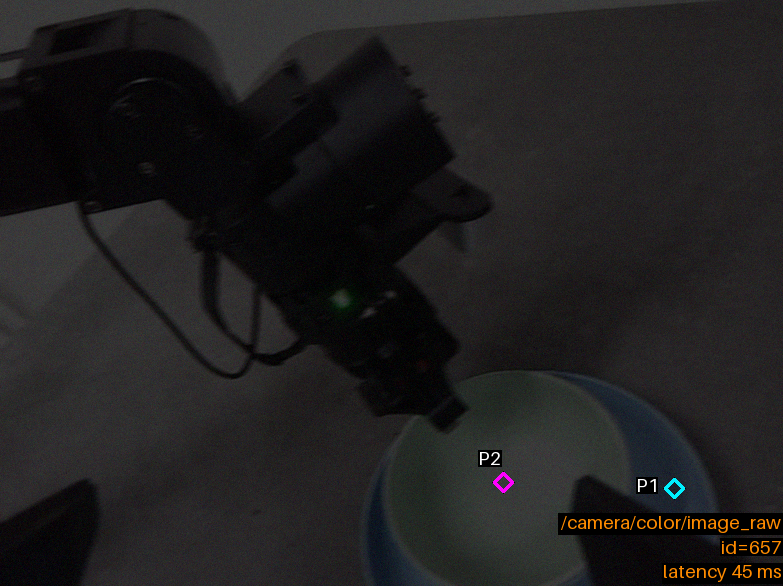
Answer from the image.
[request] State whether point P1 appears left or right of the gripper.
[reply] Right.
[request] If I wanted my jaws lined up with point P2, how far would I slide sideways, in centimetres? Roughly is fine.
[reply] Right: 11 cm.
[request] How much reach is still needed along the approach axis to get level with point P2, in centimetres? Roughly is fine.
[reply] 24 cm.
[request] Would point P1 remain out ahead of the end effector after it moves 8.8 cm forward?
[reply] Yes.
